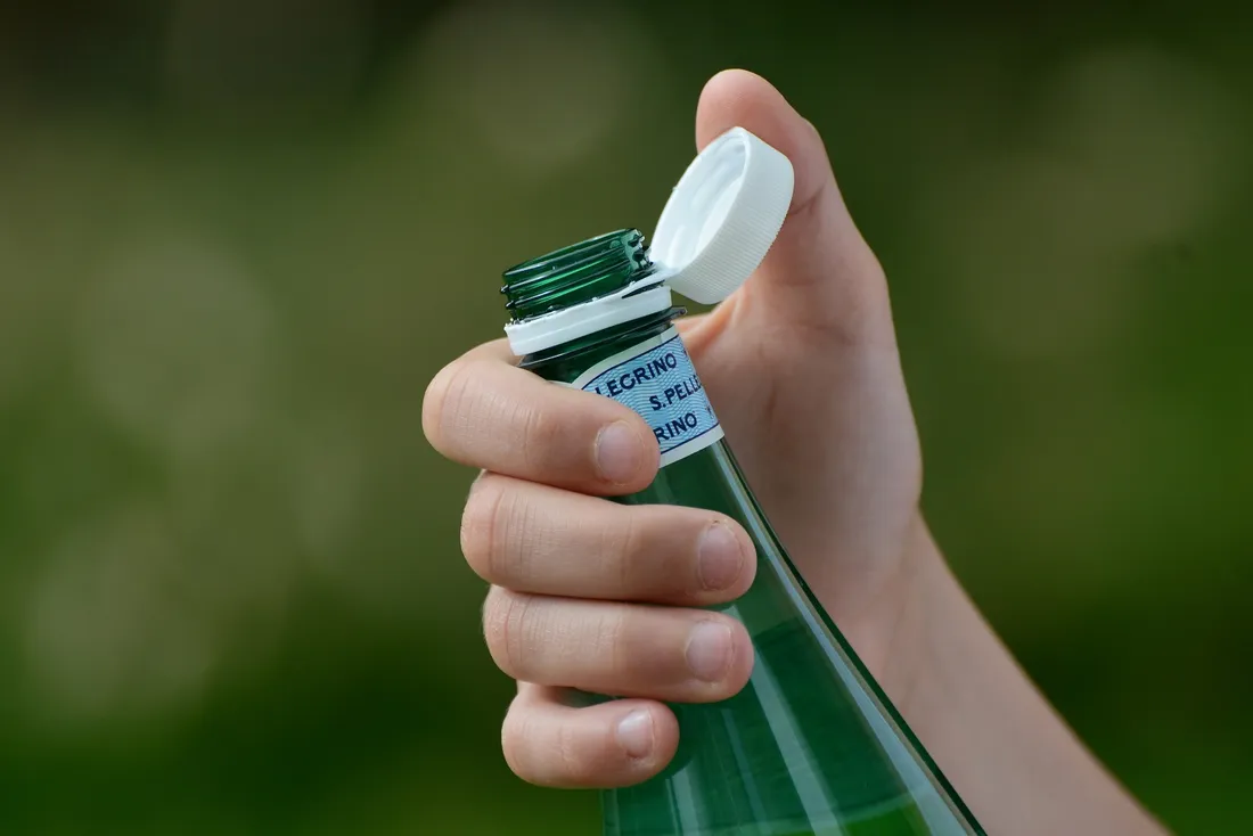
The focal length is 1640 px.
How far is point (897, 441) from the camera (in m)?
0.396
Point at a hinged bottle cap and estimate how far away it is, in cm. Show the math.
Position in the image: (688, 240)
Edge pixels: (515, 353), (791, 163)
Apparent span = √((791 - 515)² + (353 - 163)²) = 335 px
True span ≈ 5.7 cm
Distance from the camera = focal length × true span / apparent span = 1640 × 5.7 / 335 = 27.9 cm
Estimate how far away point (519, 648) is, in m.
0.296
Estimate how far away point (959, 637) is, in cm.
41.0
